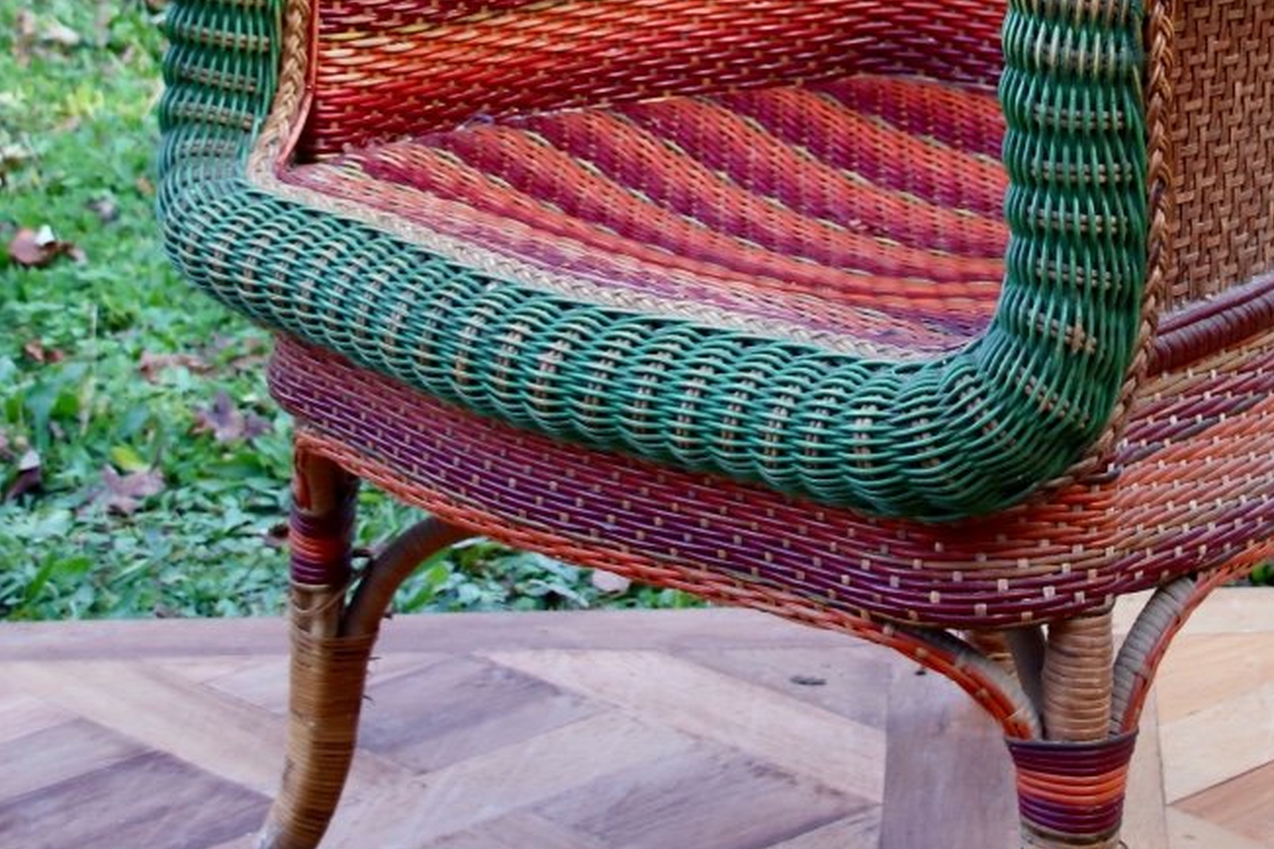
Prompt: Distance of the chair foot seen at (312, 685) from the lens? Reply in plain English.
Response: Roughly 2.41 m from the viewpoint.

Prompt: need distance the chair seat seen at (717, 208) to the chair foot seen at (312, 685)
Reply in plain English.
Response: Approximately 0.39 m.

